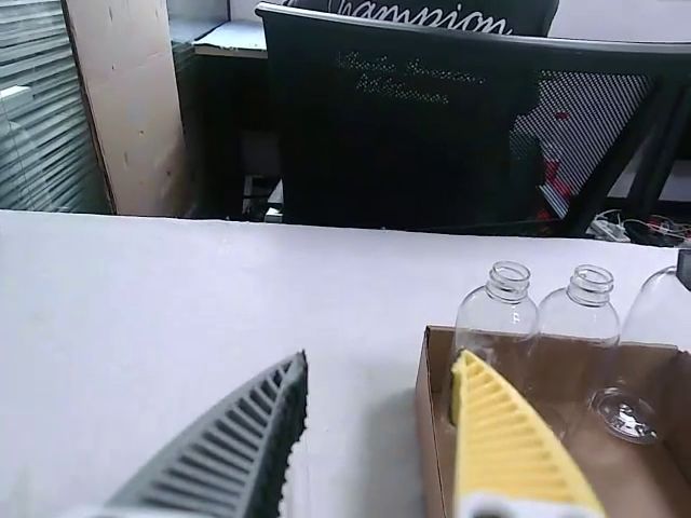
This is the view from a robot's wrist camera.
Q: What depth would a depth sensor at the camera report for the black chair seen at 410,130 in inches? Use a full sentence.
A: From the viewpoint of this photo, the black chair seen at 410,130 is 23.6 inches away.
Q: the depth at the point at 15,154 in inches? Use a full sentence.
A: As far as I can tell, the point at 15,154 is 36.6 inches from the camera.
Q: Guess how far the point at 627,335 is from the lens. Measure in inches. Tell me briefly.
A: The point at 627,335 sits 10.6 inches from the camera.
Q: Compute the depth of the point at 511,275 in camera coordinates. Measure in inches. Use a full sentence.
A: Looking through the camera, the point at 511,275 is about 9.3 inches away.
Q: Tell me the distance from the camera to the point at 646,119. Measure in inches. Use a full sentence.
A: The distance from the camera to the point at 646,119 is 23.0 inches.
